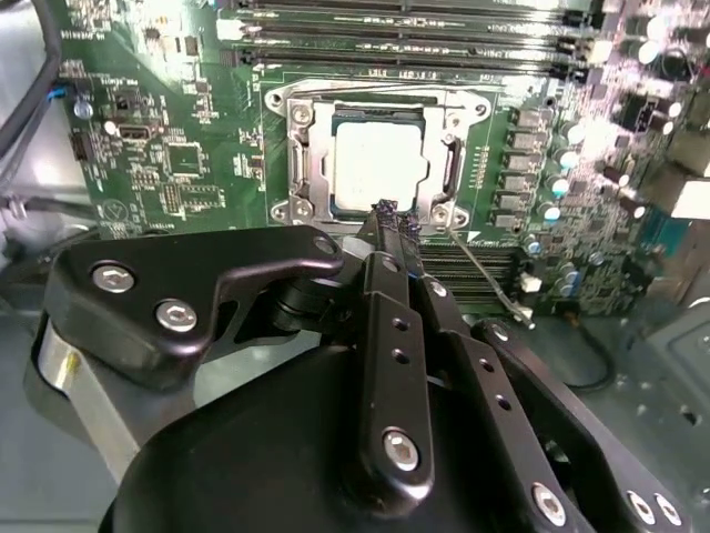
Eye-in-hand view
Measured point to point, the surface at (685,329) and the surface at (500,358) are 15.2 cm apart.
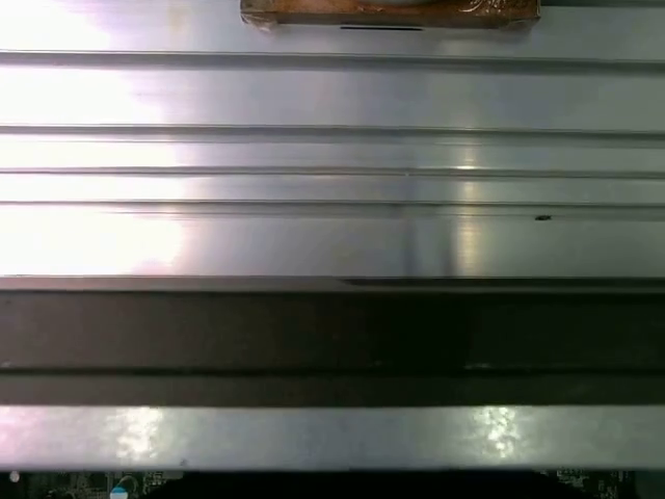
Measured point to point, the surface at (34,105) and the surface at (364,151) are 17.8 cm apart.
